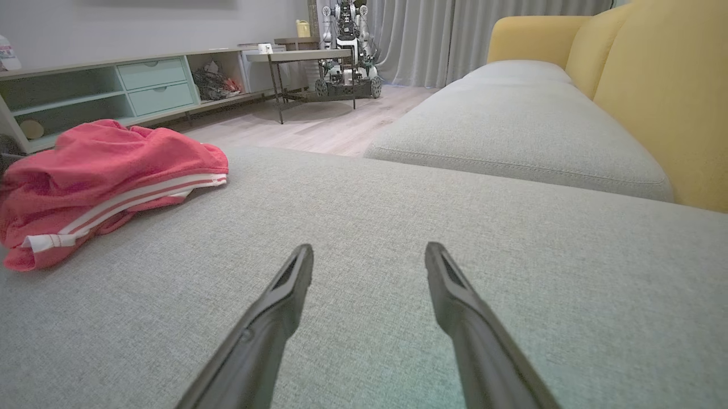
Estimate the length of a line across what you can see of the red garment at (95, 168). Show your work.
Actual size ≈ 9.5 cm
Endpoints: (75, 127), (122, 224)
Size in the image = sqrt((122 - 75)^2 + (224 - 127)^2) = 108 px
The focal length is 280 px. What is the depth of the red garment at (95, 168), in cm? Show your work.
Distance from the camera = focal length * actual size / size in the image = 280 * 9.5 / 108 = 24.6 cm
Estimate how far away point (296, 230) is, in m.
0.235
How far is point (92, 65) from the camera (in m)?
1.453
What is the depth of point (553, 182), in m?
0.458
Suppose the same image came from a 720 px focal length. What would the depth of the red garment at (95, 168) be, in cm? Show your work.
Distance from the camera = focal length * actual size / size in the image = 720 * 9.5 / 108 = 63.3 cm
